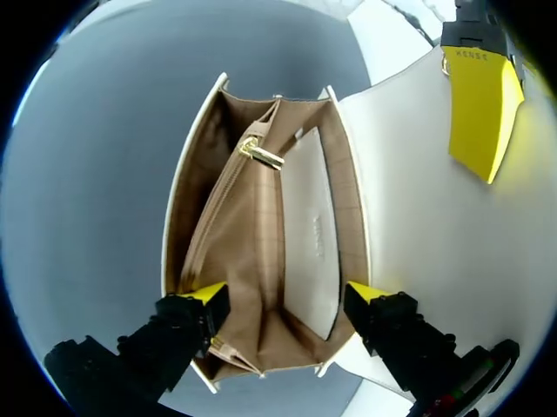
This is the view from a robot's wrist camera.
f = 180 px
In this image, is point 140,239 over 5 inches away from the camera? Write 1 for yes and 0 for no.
1
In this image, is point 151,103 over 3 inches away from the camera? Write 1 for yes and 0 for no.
1
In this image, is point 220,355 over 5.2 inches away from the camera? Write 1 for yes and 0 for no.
0
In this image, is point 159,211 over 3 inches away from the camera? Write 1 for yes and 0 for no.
1
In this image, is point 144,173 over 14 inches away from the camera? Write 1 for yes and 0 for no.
0
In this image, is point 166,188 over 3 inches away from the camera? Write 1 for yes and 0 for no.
1
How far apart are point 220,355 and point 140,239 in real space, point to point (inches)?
5.8 inches.
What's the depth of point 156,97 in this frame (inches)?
5.9 inches.
